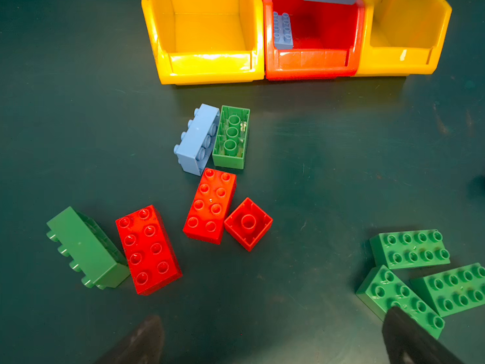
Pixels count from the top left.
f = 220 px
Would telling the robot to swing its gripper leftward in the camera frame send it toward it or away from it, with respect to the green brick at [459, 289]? away from it
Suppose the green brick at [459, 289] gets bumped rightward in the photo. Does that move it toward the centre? no
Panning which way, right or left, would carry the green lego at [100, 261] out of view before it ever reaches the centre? right
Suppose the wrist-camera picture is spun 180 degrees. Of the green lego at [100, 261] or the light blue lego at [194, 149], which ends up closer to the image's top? the green lego
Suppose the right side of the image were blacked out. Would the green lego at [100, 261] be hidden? no
